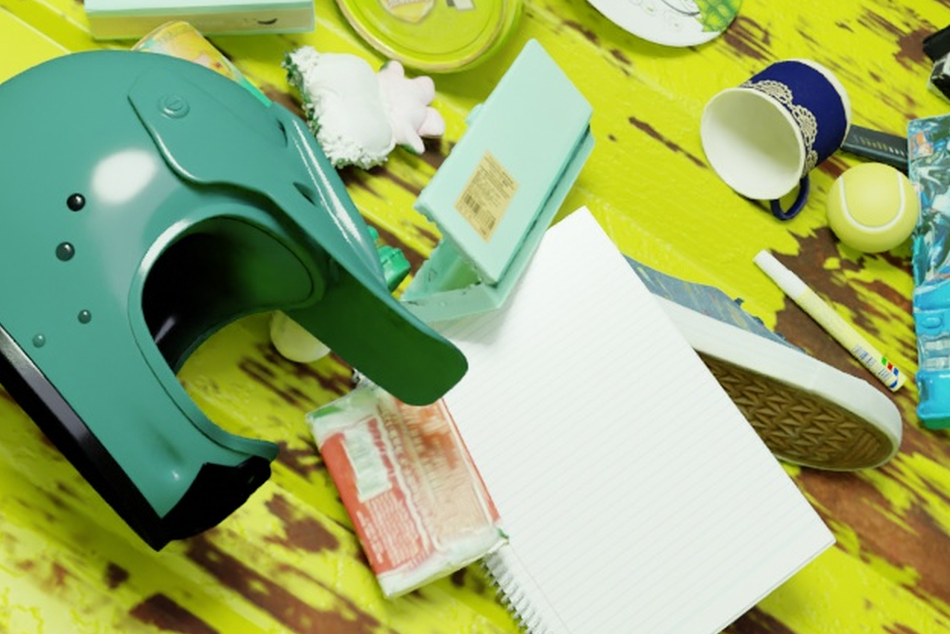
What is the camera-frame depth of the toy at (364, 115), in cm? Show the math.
Edge pixels: (289, 82), (433, 82)
Actual size parallel to the image plane ~ 9.5 cm
Size in the image = 433 - 289 = 144 px
Focal length ~ 1390 px
Distance = focal length * actual size / size in the image = 1390 * 9.5 / 144 = 91.7 cm
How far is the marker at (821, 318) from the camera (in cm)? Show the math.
Edge pixels: (757, 253), (903, 388)
Actual size parallel to the image plane ~ 14.0 cm
Size in the image = sqrt((903 - 757)**2 + (388 - 253)**2) = 199 px
Distance = focal length * actual size / size in the image = 1390 * 14.0 / 199 = 97.8 cm
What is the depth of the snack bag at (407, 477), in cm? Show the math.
Edge pixels: (360, 385), (451, 574)
Actual size parallel to the image plane ~ 11.8 cm
Size in the image = sqrt((451 - 360)**2 + (574 - 385)**2) = 210 px
Distance = focal length * actual size / size in the image = 1390 * 11.8 / 210 = 78.1 cm
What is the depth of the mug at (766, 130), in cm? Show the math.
Edge pixels: (817, 62), (735, 192)
Actual size parallel to the image plane ~ 11.3 cm
Size in the image = sqrt((817 - 735)**2 + (192 - 62)**2) = 154 px
Distance = focal length * actual size / size in the image = 1390 * 11.3 / 154 = 102.0 cm
